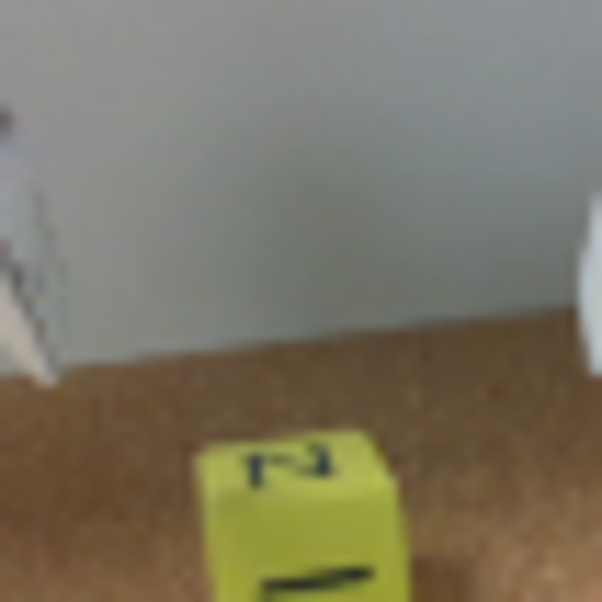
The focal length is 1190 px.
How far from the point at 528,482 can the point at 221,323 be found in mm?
202

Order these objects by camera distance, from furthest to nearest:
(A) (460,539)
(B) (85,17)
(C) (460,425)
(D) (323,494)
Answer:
1. (B) (85,17)
2. (C) (460,425)
3. (A) (460,539)
4. (D) (323,494)

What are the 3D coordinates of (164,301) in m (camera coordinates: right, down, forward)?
(-0.053, 0.000, 0.471)

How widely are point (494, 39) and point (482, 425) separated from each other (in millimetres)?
192

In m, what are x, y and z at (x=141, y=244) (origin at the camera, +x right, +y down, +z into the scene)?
(-0.062, -0.022, 0.470)

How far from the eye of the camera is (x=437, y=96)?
47.3cm

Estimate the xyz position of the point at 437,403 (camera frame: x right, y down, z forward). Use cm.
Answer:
(4.2, 3.2, 36.7)

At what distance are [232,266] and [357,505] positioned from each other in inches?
10.77

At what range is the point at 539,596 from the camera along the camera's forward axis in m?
0.23

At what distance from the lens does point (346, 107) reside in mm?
468

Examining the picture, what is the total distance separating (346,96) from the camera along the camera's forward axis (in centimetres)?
46.8

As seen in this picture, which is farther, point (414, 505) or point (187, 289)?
point (187, 289)

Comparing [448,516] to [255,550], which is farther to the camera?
[448,516]

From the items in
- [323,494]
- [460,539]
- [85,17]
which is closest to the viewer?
[323,494]

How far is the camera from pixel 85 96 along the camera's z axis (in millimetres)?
458

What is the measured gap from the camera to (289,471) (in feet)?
0.71

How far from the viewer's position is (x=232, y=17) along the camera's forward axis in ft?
1.51

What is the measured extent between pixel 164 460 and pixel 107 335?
136mm

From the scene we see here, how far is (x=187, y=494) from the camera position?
310 millimetres

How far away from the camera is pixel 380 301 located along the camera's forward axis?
19.08 inches

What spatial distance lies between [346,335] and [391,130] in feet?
0.27

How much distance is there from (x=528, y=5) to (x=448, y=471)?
0.23 meters

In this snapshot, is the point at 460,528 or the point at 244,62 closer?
the point at 460,528
